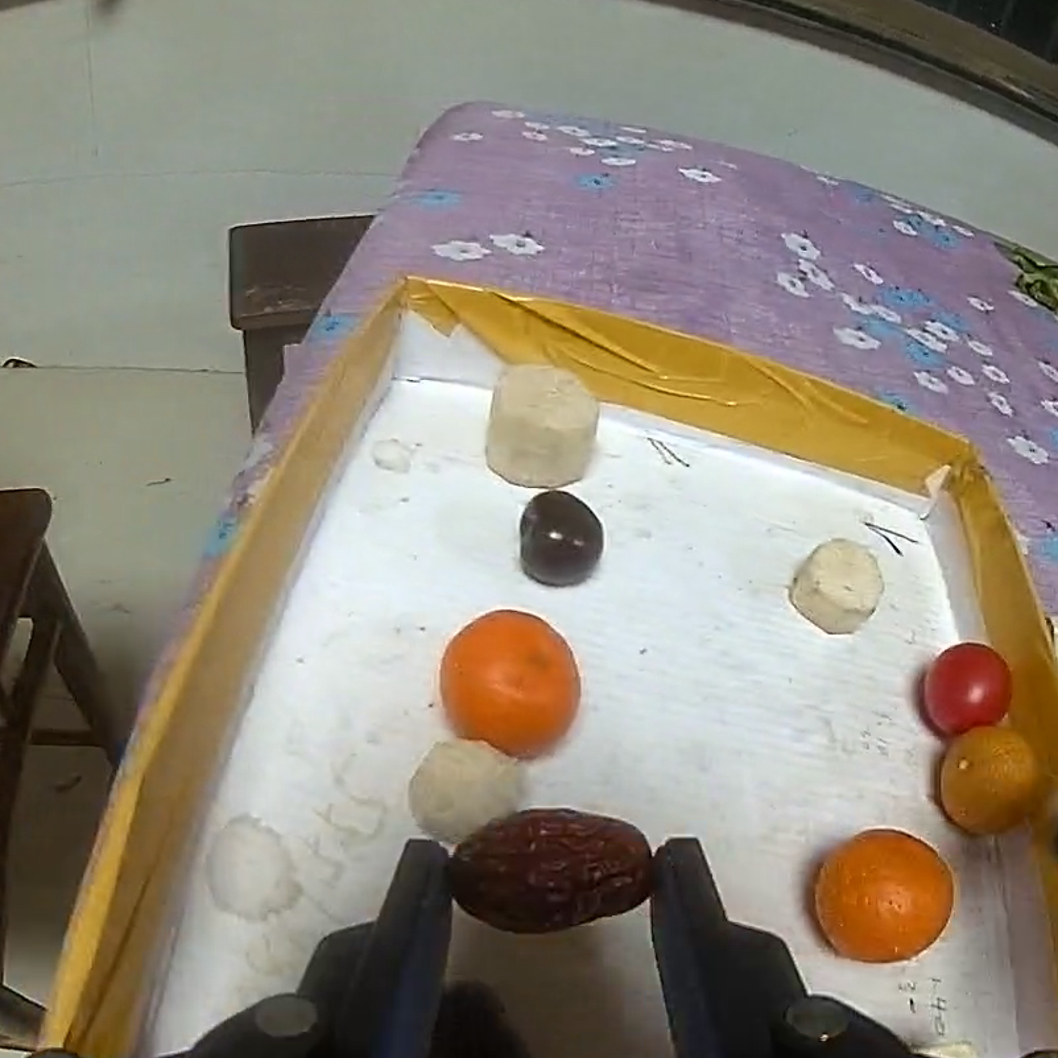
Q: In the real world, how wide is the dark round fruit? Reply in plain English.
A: roughly 0.024 m
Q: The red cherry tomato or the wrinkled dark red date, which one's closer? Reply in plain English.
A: Pretty sure it's the wrinkled dark red date.
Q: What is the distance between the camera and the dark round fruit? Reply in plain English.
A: The depth is 0.227 m.
